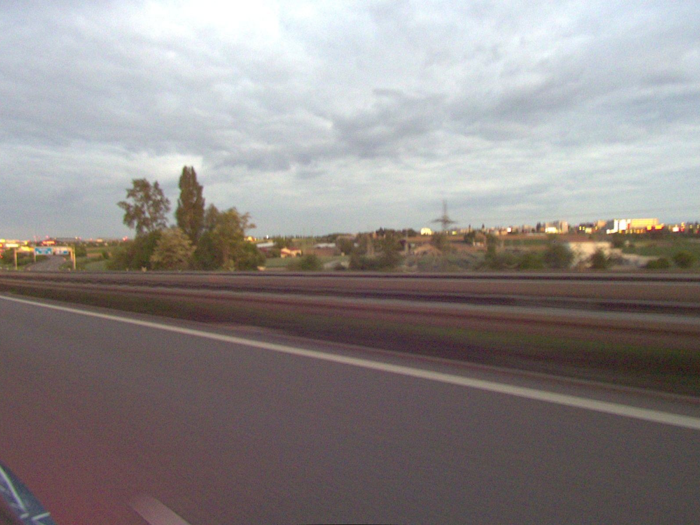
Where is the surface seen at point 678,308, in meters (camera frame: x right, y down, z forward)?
(5.63, 0.76, 7.46)

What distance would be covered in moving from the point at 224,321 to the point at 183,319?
52.6 inches

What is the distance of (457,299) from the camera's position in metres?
10.1

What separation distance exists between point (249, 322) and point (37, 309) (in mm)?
10979

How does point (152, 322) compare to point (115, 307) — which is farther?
point (115, 307)

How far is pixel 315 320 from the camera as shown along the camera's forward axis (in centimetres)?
992

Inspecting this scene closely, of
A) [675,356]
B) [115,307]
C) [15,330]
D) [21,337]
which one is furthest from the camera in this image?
[115,307]

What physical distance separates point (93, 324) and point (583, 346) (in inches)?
462

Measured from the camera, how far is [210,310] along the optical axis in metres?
12.7

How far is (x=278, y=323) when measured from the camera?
420 inches

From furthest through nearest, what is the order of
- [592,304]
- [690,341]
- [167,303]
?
[167,303] > [592,304] > [690,341]

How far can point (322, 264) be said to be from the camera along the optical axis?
6991 cm

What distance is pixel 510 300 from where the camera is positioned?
9290mm

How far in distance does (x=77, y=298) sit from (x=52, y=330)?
36.6 feet

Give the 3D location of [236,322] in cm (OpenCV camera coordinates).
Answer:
(-289, 147, 1111)

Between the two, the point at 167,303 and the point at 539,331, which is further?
the point at 167,303

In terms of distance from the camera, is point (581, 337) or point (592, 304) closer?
point (581, 337)

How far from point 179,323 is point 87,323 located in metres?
2.79

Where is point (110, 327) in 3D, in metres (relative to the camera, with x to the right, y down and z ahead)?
(-6.14, 1.61, 11.19)

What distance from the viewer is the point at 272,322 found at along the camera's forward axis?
1070 cm

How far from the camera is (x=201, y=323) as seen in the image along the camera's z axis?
441 inches

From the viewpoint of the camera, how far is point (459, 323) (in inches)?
265

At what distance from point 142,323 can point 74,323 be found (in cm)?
211
